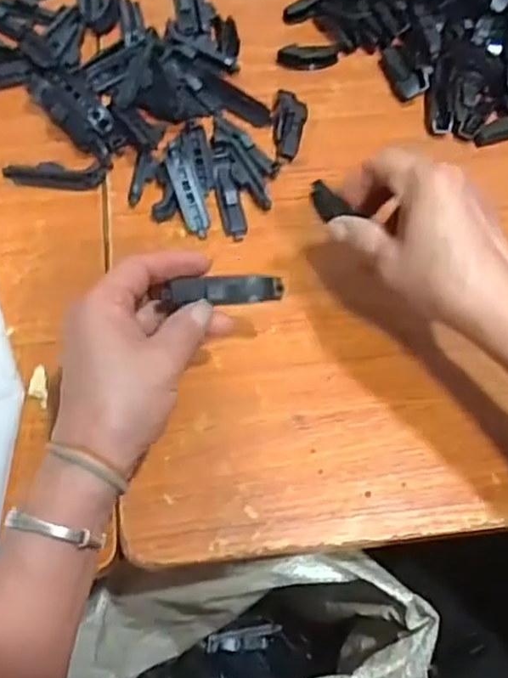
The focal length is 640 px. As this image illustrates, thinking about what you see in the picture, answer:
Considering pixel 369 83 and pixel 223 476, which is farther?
pixel 369 83

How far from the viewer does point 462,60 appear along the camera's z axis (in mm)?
555

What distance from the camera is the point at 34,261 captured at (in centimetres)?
47.9

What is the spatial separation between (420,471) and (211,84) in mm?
349

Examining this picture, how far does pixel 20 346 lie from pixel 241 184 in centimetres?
20.4

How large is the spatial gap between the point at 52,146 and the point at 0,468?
10.43 inches

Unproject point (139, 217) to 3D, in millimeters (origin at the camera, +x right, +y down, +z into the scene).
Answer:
(-88, -92, 497)

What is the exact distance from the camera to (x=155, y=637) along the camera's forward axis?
55.1cm

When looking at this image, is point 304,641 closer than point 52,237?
No

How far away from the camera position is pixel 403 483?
0.41 metres

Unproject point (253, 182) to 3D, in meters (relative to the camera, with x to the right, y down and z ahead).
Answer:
(-0.001, -0.118, 0.498)

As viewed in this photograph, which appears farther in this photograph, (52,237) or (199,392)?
(52,237)

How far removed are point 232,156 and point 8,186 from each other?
0.18 metres

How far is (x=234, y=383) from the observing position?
0.44 metres

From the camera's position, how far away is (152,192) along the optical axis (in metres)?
0.51

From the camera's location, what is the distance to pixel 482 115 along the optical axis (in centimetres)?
53.7

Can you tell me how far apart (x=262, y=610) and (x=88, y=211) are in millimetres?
429

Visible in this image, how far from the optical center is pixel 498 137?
53.1 cm

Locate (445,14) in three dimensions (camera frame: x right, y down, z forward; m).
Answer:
(0.158, -0.268, 0.555)

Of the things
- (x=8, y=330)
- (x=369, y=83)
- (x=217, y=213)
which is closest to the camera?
(x=8, y=330)

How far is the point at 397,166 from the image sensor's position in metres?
0.37

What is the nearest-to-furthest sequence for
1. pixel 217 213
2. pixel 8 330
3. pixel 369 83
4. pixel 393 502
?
pixel 393 502 → pixel 8 330 → pixel 217 213 → pixel 369 83

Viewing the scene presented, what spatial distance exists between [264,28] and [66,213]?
25.4cm
